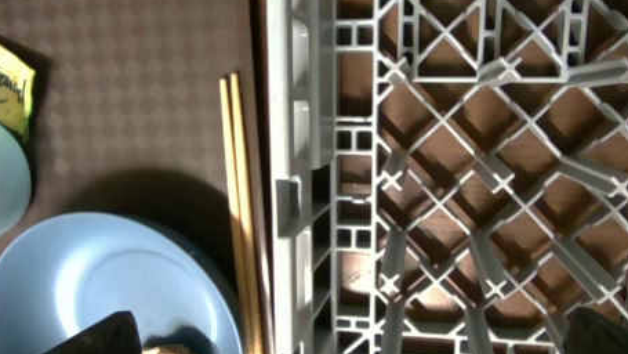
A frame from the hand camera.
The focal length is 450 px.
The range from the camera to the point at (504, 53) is 10.6 in.
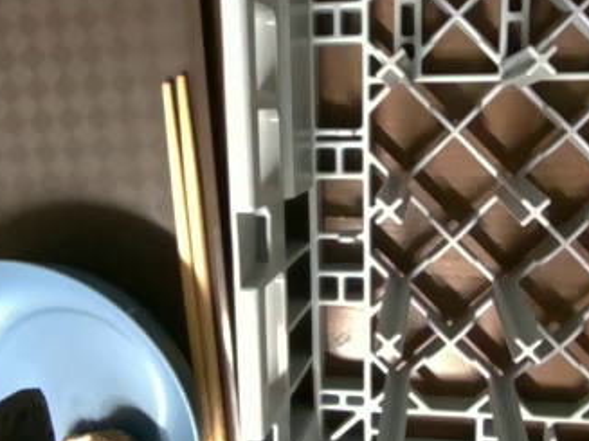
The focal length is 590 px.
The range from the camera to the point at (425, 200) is 11.8 in.
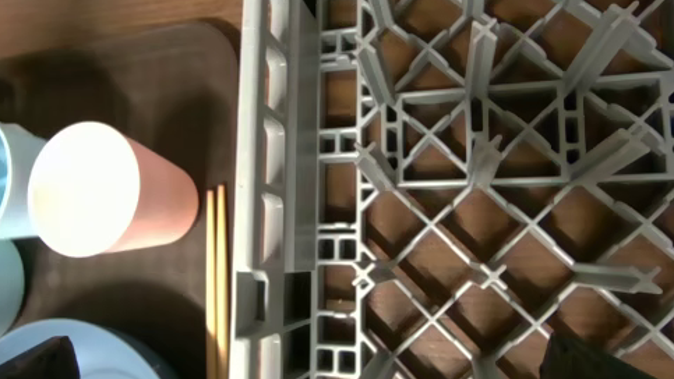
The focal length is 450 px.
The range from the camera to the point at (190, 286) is 12.3 in.
